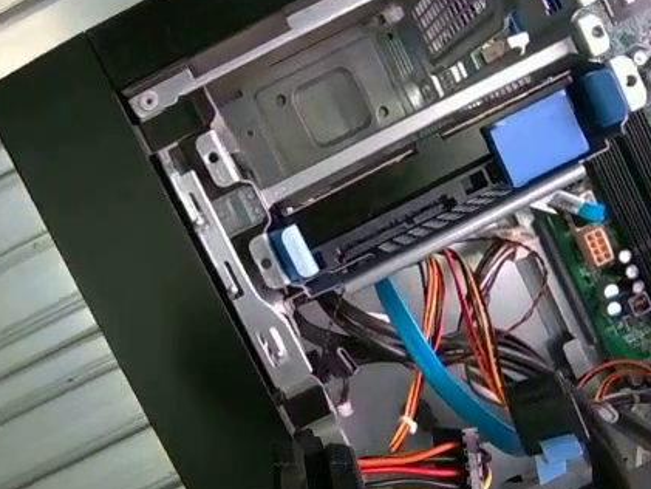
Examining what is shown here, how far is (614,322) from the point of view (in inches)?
13.59

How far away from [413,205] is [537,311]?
0.620 ft

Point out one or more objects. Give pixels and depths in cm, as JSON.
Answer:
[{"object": "disk", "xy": [405, 225], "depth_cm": 19.5}]

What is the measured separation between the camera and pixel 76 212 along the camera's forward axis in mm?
167

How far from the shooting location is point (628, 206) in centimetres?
33.4

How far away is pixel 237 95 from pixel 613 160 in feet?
0.665

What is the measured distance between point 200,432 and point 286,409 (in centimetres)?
2.6

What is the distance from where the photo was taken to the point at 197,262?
17.1cm

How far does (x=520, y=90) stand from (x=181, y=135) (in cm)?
10.5

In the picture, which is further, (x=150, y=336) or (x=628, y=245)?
(x=628, y=245)

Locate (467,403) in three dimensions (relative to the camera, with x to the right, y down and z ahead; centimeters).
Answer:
(4.9, 5.5, 21.5)

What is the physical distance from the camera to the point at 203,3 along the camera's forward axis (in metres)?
0.164

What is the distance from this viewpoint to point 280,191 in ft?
0.620

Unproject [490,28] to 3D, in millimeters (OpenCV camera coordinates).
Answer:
(64, -84, 241)

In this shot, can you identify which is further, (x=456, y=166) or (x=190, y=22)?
(x=456, y=166)

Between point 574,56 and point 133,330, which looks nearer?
point 133,330

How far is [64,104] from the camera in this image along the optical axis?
0.164 meters

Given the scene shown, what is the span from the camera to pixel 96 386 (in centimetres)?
34.4
